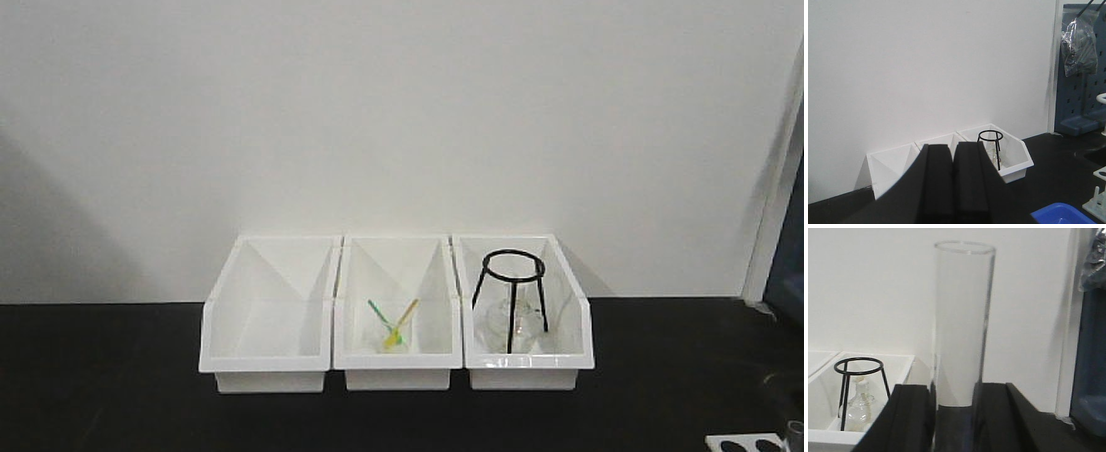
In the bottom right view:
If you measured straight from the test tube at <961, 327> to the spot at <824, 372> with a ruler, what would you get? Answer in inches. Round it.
Approx. 20 inches
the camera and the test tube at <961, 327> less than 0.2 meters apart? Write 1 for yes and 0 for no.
1
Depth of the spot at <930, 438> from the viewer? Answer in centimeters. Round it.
Approx. 10 centimeters
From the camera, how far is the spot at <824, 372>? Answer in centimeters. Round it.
Approx. 54 centimeters
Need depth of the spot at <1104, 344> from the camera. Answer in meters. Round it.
Approx. 0.62 meters
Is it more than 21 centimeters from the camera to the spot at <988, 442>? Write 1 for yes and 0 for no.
0
